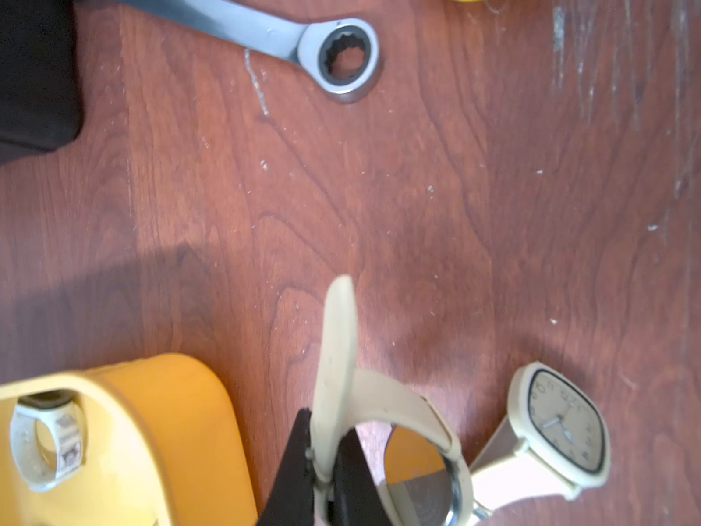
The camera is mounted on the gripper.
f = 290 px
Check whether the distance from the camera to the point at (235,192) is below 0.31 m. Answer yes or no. Yes
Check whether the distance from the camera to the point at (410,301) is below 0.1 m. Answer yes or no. No
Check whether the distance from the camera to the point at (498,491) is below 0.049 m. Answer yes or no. No
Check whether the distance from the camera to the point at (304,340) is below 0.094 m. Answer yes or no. No
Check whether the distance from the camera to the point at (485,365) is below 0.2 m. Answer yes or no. Yes
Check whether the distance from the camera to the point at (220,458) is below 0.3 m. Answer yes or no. Yes
